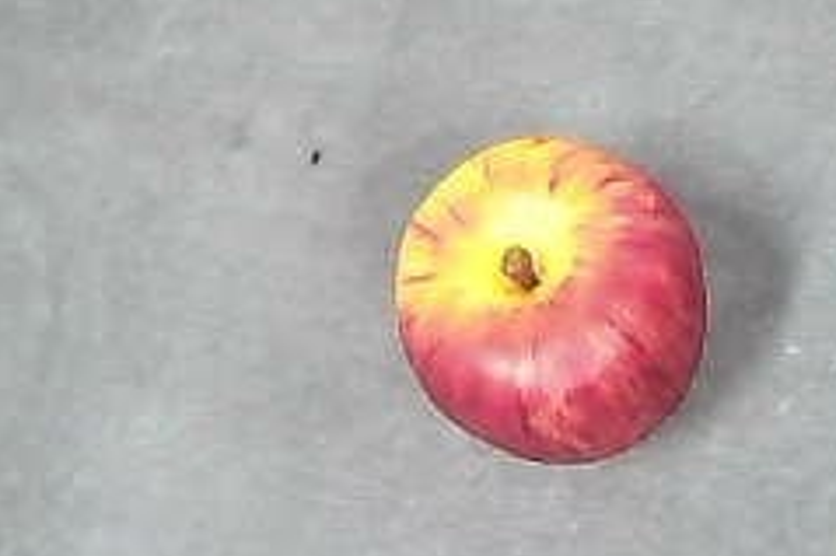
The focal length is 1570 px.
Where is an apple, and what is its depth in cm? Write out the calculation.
Location: (547, 264)
Edges: (550, 138), (550, 459)
Span in pixels = 459 - 138 = 321 px
Real span ≈ 7.2 cm
Depth = focal length * real span / span in pixels = 1570 * 7.2 / 321 = 35.2 cm
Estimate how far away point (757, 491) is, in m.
0.373
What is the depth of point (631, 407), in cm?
34.3
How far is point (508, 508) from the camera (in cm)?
38.6
